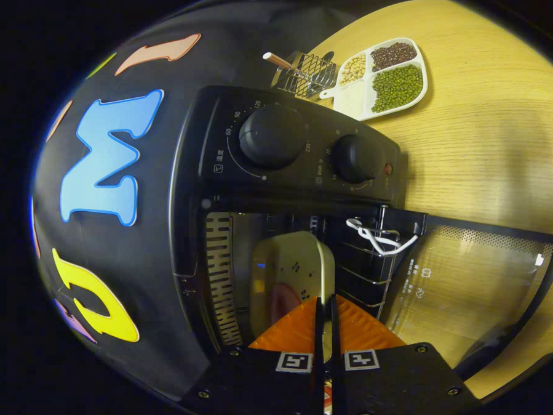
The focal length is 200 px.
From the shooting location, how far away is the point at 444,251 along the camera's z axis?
0.114 m

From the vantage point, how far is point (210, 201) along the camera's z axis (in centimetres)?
10.3

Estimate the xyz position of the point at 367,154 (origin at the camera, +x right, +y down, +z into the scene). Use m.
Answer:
(0.059, -0.041, 0.117)

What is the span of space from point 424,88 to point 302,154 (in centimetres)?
15.0

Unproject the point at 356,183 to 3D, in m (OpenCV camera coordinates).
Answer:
(0.055, -0.020, 0.128)

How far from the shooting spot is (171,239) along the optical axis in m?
0.096

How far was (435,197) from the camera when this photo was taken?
129mm

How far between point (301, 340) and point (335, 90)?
0.334m

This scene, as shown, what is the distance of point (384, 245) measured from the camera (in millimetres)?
120

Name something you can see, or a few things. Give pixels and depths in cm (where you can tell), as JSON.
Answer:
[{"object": "open oven", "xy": [297, 157], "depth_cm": 11.2}, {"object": "glass door", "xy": [470, 279]}, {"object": "wire rack", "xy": [372, 263]}]

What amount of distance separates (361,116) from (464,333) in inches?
11.23

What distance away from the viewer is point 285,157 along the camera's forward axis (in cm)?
10.1

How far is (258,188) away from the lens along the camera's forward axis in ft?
0.360

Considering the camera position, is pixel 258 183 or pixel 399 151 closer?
pixel 258 183

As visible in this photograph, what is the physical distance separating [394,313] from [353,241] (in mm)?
110

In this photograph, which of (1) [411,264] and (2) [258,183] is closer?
(2) [258,183]

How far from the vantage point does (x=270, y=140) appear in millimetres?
96
